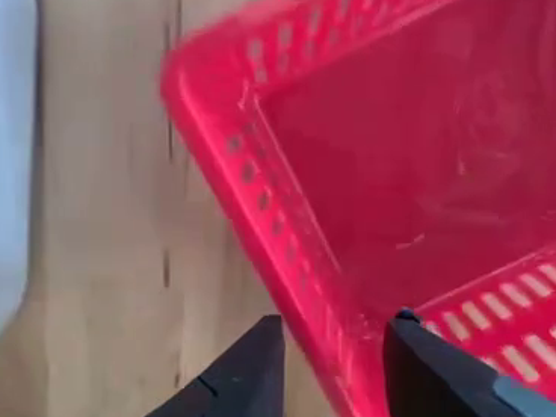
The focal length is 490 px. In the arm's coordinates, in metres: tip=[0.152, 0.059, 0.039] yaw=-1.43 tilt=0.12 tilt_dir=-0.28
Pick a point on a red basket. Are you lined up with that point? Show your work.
Red basket: pixel (478, 141)
Going straight down, the gripper lands at: (318, 274)
Gap right in the image ≈ 0.050 m
Gap up in the image ≈ 0.040 m
Image right, in the arm's axes = (cos(yaw), sin(yaw)) = (cos(-1.43), sin(-1.43)) = (0.140, -0.990)
Image up, in the arm's axes = (-sin(yaw), cos(yaw)) = (0.990, 0.140)
Move = gap right × image right + gap up × image up = 0.050 × (0.140, -0.990) + 0.040 × (0.990, 0.140) = (0.047, -0.044) m
Target = tip + move = (0.152, 0.059) + (0.047, -0.044) = (0.199, 0.015) m
Distance to move = √(0.047² + (-0.044)²) = 0.064 m
Lined up (within 0.02 m)? 0.064 ≥ 0.02, so no
